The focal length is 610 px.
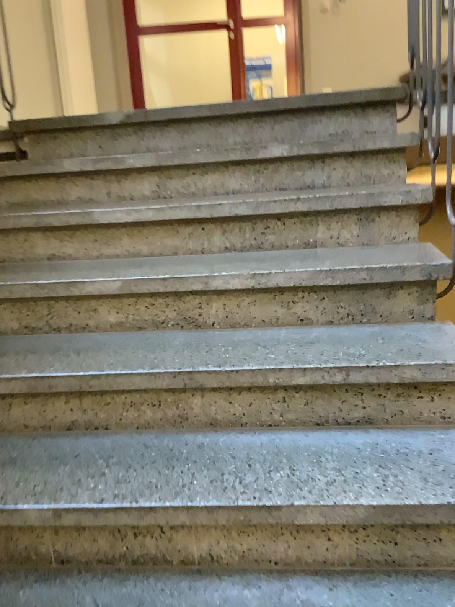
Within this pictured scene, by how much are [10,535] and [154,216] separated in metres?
1.10

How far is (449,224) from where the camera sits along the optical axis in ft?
5.49

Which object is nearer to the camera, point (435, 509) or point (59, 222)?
point (435, 509)

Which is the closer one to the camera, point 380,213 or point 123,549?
point 123,549

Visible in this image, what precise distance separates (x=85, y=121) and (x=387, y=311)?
1.62 meters

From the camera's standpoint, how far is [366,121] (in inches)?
91.2

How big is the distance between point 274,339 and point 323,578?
1.83 ft

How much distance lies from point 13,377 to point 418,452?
3.14ft

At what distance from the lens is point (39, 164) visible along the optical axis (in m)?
2.39

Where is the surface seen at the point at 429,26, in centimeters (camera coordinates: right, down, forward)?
(63, -87, 193)

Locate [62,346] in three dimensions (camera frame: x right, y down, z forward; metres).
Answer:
(-0.45, 0.12, 1.66)

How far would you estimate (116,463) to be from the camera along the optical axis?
1346 mm

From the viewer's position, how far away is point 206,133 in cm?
240

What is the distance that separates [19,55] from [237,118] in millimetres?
2478

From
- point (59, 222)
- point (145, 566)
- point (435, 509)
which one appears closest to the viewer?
point (435, 509)

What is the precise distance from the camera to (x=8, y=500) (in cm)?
124

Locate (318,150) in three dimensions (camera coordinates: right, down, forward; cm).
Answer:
(32, -53, 215)

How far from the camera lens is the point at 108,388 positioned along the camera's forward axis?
1474 millimetres

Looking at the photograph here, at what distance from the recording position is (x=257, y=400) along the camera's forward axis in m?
1.45

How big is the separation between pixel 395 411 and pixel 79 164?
5.06 ft

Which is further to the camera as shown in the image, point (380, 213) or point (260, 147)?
point (260, 147)

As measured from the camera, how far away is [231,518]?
3.95ft

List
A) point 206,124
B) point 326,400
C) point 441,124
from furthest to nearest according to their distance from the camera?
point 206,124
point 441,124
point 326,400
